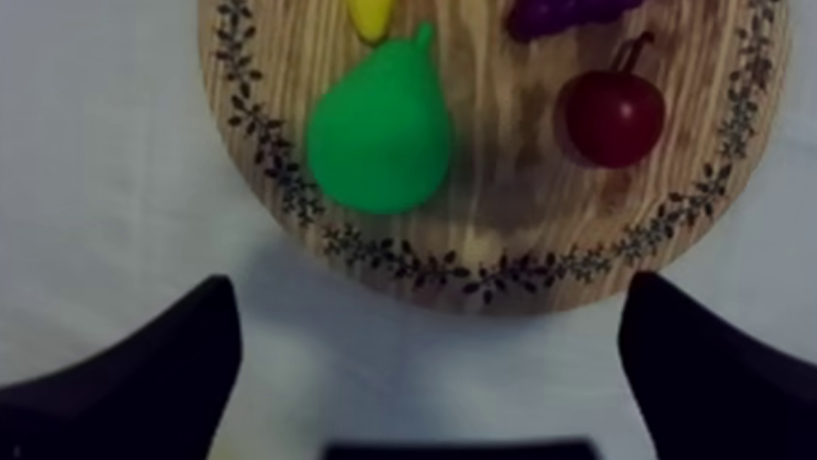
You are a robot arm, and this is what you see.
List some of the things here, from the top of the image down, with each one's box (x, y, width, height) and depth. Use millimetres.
1. green toy pear: [307, 24, 145, 191]; 259 mm
2. red toy cherry: [563, 33, 103, 135]; 260 mm

